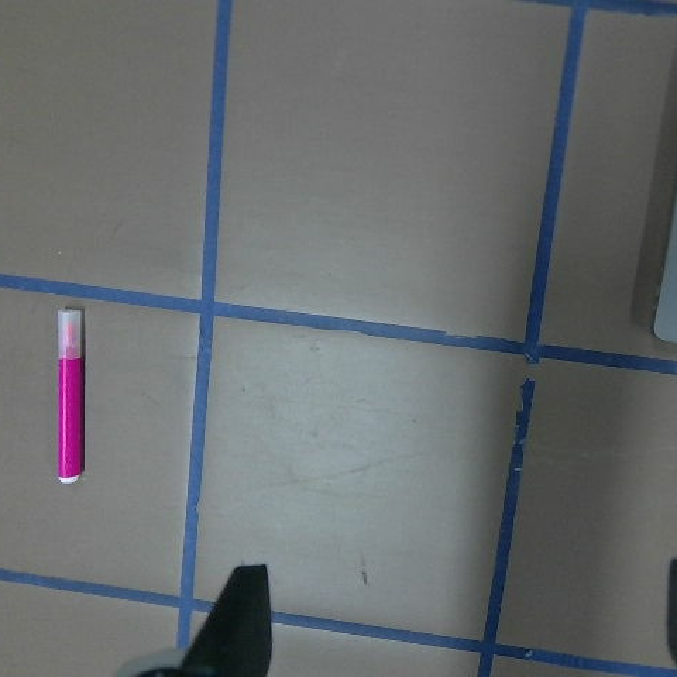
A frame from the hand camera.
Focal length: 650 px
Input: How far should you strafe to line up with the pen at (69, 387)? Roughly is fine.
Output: left: 27 centimeters
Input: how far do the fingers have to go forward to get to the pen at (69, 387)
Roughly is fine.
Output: 33 centimeters
